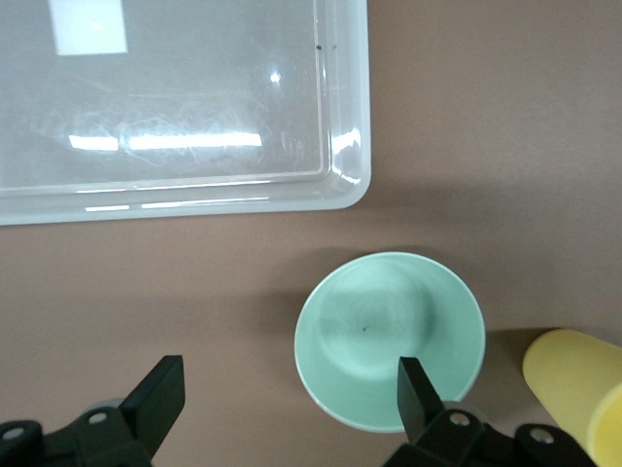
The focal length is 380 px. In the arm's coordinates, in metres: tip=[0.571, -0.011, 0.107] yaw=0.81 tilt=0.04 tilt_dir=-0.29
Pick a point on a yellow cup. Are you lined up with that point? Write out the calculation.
Yellow cup: at (570, 369)
Where the gripper would land: (296, 317)
Offset right in the image ≈ 0.173 m
Offset up in the image ≈ -0.034 m
Image right, in the arm's axes = (cos(yaw), sin(yaw)) = (cos(0.81), sin(0.81)) = (0.689, 0.724)
Image up, in the arm's axes = (-sin(yaw), cos(yaw)) = (-0.724, 0.689)
Move = offset right × image right + offset up × image up = 0.173 × (0.689, 0.724) + (-0.034) × (-0.724, 0.689) = (0.144, 0.102) m
New position = tip + move = (0.571, -0.011) + (0.144, 0.102) = (0.715, 0.091) m
Length of the move = √(0.144² + 0.102²) = 0.176 m
Lined up (within 0.02 m)? 0.176 ≥ 0.02, so no
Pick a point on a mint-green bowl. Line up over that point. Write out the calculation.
Mint-green bowl: at (392, 305)
Where the gripper would land: (296, 317)
Offset right in the image ≈ 0.069 m
Offset up in the image ≈ -0.003 m
Image right, in the arm's axes = (cos(yaw), sin(yaw)) = (cos(0.81), sin(0.81)) = (0.689, 0.724)
Image up, in the arm's axes = (-sin(yaw), cos(yaw)) = (-0.724, 0.689)
Move = offset right × image right + offset up × image up = 0.069 × (0.689, 0.724) + (-0.003) × (-0.724, 0.689) = (0.050, 0.048) m
New position = tip + move = (0.571, -0.011) + (0.050, 0.048) = (0.621, 0.037) m
Length of the move = √(0.050² + 0.048²) = 0.069 m
Lined up before moving (within 0.02 m)? 0.069 ≥ 0.02, so no
